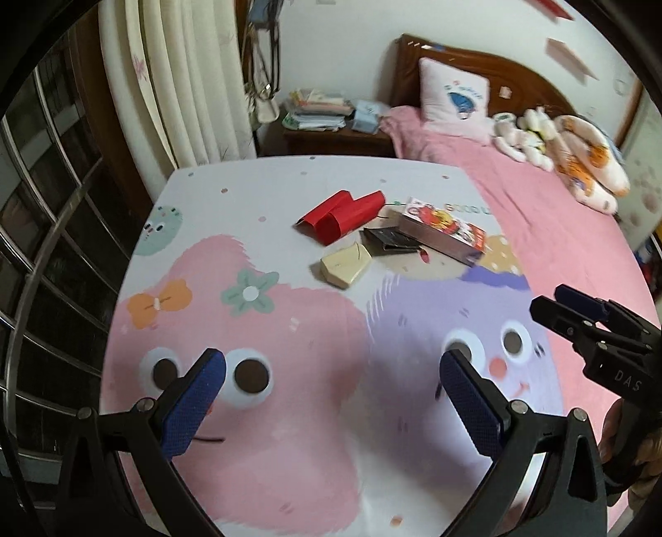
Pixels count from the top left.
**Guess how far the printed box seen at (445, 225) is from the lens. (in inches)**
13.2in from the camera.

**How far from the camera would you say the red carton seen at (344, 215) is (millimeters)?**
Around 321mm.

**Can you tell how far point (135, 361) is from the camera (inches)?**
Roughly 9.6in.

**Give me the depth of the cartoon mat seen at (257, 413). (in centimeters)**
23.4cm, roughly.

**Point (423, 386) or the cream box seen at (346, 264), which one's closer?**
Point (423, 386) is closer.

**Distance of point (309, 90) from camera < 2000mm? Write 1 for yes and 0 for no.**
1

